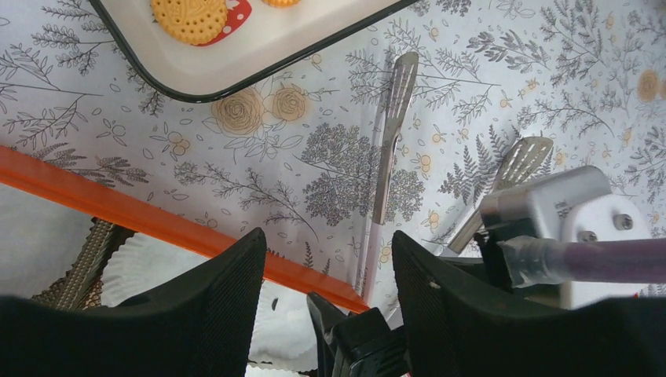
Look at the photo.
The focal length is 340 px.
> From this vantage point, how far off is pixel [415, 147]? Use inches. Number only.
12.6
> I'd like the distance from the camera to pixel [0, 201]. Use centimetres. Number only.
22.3
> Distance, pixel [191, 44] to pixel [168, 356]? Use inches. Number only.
9.1
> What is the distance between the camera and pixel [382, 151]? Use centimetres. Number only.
31.0
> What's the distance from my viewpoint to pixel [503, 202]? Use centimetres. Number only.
10.7
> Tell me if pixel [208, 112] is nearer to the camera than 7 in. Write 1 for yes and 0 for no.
0
